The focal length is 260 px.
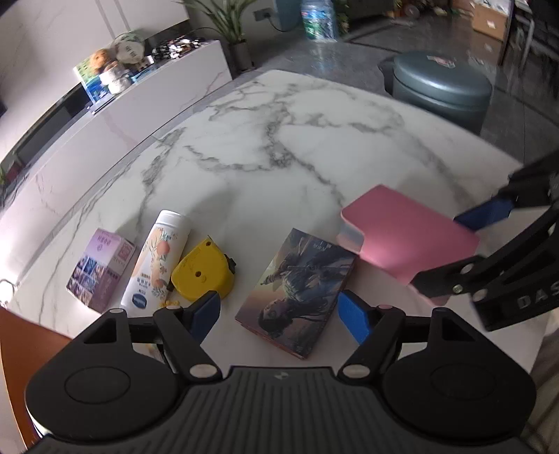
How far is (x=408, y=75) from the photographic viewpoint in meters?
0.415

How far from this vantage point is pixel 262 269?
0.724 feet

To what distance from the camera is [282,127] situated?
13.02 inches

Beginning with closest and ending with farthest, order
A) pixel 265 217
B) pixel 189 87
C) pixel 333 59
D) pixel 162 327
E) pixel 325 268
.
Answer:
1. pixel 162 327
2. pixel 325 268
3. pixel 265 217
4. pixel 189 87
5. pixel 333 59

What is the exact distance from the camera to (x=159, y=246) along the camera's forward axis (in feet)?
0.743

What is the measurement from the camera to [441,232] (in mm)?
163

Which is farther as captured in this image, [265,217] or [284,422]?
[265,217]

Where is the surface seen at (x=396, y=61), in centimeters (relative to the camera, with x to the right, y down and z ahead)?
(25.6, -38.0, 44.2)

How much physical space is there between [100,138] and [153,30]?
2.419ft

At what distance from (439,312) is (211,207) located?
23.9 cm

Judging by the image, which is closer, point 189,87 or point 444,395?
point 444,395

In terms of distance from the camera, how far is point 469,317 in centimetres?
15.9

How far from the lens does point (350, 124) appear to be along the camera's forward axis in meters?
0.310

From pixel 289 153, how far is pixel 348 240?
15.3cm

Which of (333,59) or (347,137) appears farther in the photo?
(333,59)

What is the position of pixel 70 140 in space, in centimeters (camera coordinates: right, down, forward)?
(-101.8, -45.3, 89.6)

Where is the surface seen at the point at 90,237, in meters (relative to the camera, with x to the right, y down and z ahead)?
(-0.266, 0.005, 0.294)

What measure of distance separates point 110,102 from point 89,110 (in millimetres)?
197

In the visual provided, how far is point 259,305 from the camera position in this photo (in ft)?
0.584

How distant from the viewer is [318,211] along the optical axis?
24.3 centimetres

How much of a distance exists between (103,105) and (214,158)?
3.901ft

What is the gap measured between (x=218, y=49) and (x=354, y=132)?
1.404m

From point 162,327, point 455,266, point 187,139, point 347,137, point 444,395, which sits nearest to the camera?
point 444,395
